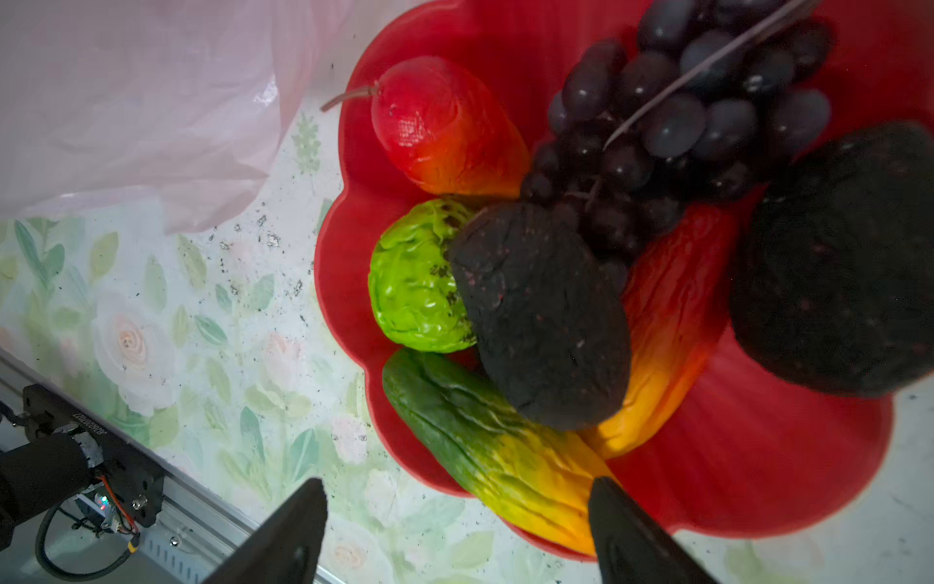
Printed on a clear overhead transparency and flipped over, which side of the red-to-yellow fruit at (x=672, y=324) would the green-orange mango at (x=485, y=444) show up on, left or right?
right

Drag the red-to-yellow fruit at (x=672, y=324) horizontally toward the nearest side edge of the frame. Which of its sides is at the back, left or right?
left

